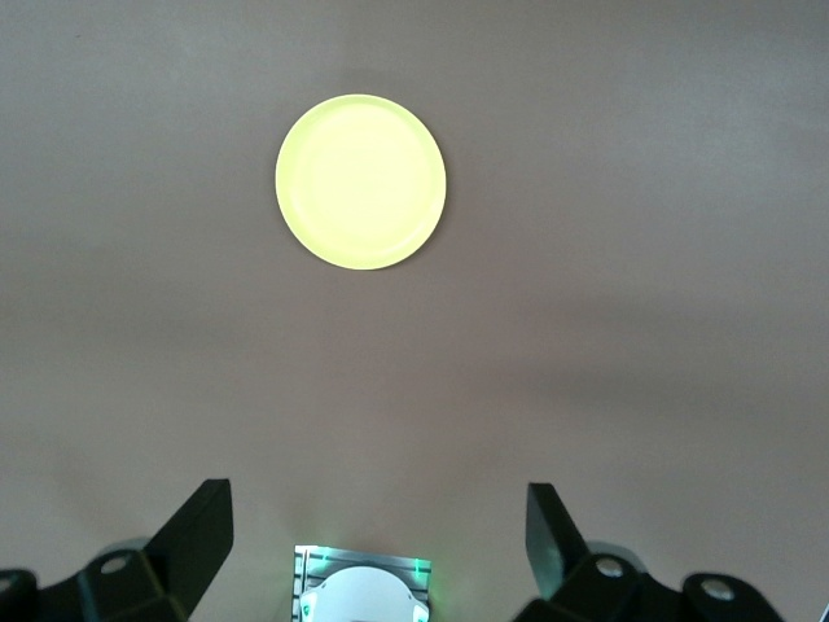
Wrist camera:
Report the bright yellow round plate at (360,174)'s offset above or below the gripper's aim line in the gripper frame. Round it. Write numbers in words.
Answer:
up seventeen centimetres
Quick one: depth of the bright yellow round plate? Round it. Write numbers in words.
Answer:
fifty-five centimetres
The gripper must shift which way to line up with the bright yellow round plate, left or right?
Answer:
left
